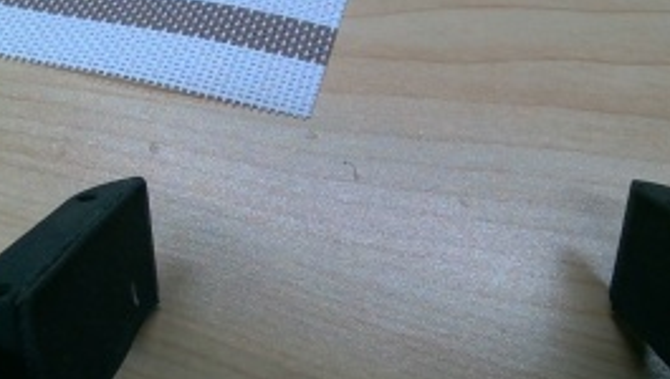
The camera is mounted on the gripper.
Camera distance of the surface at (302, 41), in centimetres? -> 12.8 centimetres from the camera.
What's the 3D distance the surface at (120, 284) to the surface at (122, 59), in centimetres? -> 6.9 centimetres
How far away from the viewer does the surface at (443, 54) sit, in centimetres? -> It's roughly 12.7 centimetres from the lens.
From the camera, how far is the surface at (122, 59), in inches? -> Somewhere near 5.0 inches.
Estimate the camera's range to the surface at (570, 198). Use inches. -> The depth is 4.4 inches.
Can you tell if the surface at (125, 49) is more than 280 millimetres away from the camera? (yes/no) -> no
